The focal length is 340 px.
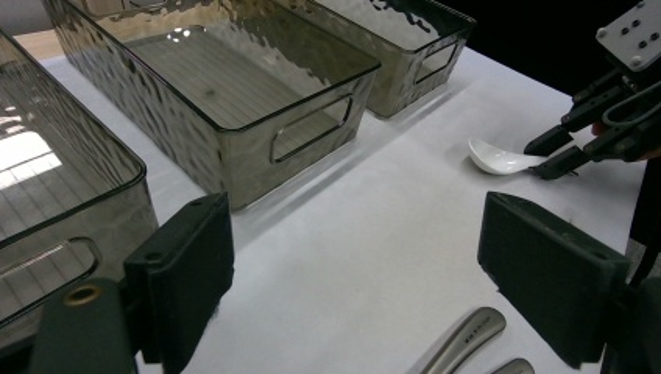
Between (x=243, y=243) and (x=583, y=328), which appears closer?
(x=583, y=328)

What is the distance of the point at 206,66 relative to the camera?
1.162 feet

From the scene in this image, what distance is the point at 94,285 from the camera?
6.3 cm

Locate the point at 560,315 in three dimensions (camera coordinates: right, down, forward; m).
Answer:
(0.049, 0.027, 0.071)

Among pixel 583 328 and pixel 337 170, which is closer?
pixel 583 328

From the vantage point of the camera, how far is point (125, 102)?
0.874 feet

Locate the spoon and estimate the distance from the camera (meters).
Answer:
(501, 156), 0.332 meters

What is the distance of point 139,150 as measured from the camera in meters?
0.263

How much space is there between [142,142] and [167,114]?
0.210 ft

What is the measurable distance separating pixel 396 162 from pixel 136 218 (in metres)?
0.216

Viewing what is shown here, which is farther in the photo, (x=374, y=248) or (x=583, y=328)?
(x=374, y=248)

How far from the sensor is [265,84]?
351mm

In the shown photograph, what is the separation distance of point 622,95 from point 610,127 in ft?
0.090

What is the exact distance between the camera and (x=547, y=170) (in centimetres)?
31.8

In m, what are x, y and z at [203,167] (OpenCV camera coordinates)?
(-0.085, -0.013, 0.225)

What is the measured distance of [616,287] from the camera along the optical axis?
0.205 ft

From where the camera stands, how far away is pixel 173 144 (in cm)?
24.0

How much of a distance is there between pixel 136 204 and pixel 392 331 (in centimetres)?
15.8
